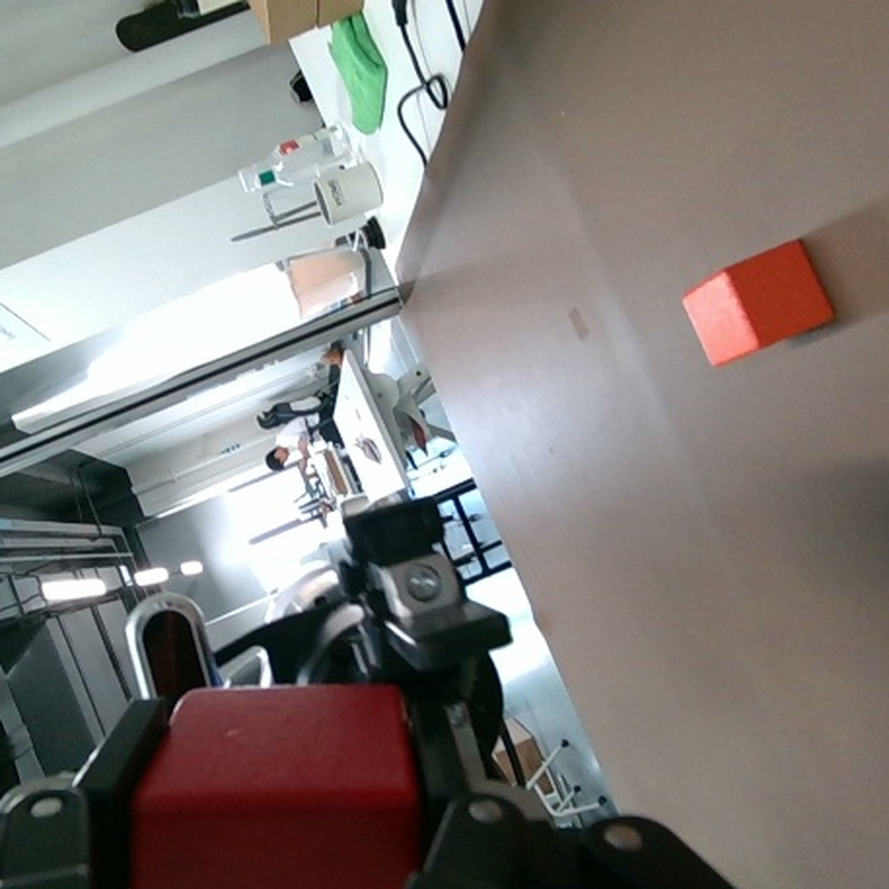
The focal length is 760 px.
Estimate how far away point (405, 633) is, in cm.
18.9
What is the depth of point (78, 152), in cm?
256.9
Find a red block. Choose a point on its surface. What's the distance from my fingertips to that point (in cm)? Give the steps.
Where the fingertips would meet: at (293, 744), depth ≈ 16.4 cm
Red block: at (763, 300), depth ≈ 41.2 cm
Ahead = object depth - fingertip depth = 41.2 - 16.4 = 24.8 cm
Right of the fingertips ≈ 24.2 cm
Down from the fingertips ≈ -15.3 cm
Total distance = √(ahead² + right² + down²) = √(24.8² + 24.2² + (-15.3)²) = 37.9 cm
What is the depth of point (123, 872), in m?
0.13
